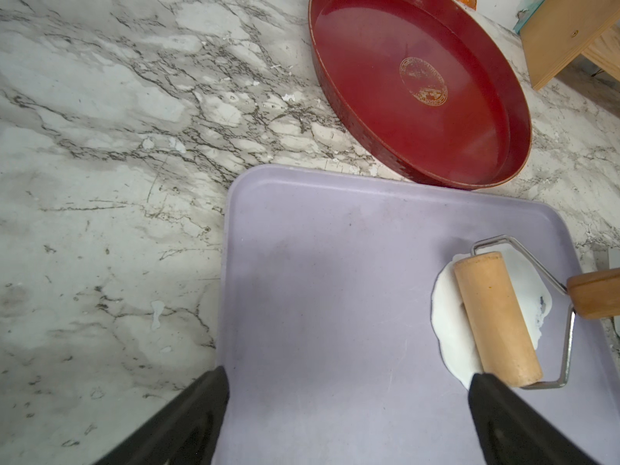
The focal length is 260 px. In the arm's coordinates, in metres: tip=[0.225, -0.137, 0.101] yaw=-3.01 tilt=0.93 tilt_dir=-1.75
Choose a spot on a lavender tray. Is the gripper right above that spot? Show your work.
Lavender tray: at (334, 281)
Where the gripper would land: (295, 371)
Error right in the image ~ 0.025 m
Error up in the image ~ 0.058 m
Image right, in the arm's axes = (cos(yaw), sin(yaw)) = (cos(-3.01), sin(-3.01)) = (-0.991, -0.131)
Image up, in the arm's axes = (-sin(yaw), cos(yaw)) = (0.131, -0.991)
Move = error right * image right + error up * image up = 0.025 * (-0.991, -0.131) + 0.058 * (0.131, -0.991) = (-0.017, -0.061) m
New position = tip + move = (0.225, -0.137) + (-0.017, -0.061) = (0.208, -0.198) m
Distance to move = sqrt((-0.017)**2 + (-0.061)**2) = 0.063 m
Lined up (within 0.02 m)? 0.063 >= 0.02, so no
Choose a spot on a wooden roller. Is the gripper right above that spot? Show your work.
Wooden roller: at (494, 318)
Where the gripper would land: (295, 371)
Error right in the image ~ 0.146 m
Error up in the image ~ 0.033 m
Image right, in the arm's axes = (cos(yaw), sin(yaw)) = (cos(-3.01), sin(-3.01)) = (-0.991, -0.131)
Image up, in the arm's axes = (-sin(yaw), cos(yaw)) = (0.131, -0.991)
Move = error right * image right + error up * image up = 0.146 * (-0.991, -0.131) + 0.033 * (0.131, -0.991) = (-0.140, -0.052) m
New position = tip + move = (0.225, -0.137) + (-0.140, -0.052) = (0.085, -0.189) m
Distance to move = sqrt((-0.140)**2 + (-0.052)**2) = 0.149 m
Lined up (within 0.02 m)? 0.149 >= 0.02, so no
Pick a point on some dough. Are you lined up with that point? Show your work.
Dough: at (446, 314)
Where the gripper would land: (295, 371)
Error right in the image ~ 0.129 m
Error up in the image ~ 0.039 m
Image right, in the arm's axes = (cos(yaw), sin(yaw)) = (cos(-3.01), sin(-3.01)) = (-0.991, -0.131)
Image up, in the arm's axes = (-sin(yaw), cos(yaw)) = (0.131, -0.991)
Move = error right * image right + error up * image up = 0.129 * (-0.991, -0.131) + 0.039 * (0.131, -0.991) = (-0.123, -0.056) m
New position = tip + move = (0.225, -0.137) + (-0.123, -0.056) = (0.102, -0.193) m
Distance to move = sqrt((-0.123)**2 + (-0.056)**2) = 0.135 m
Lined up (within 0.02 m)? 0.135 >= 0.02, so no
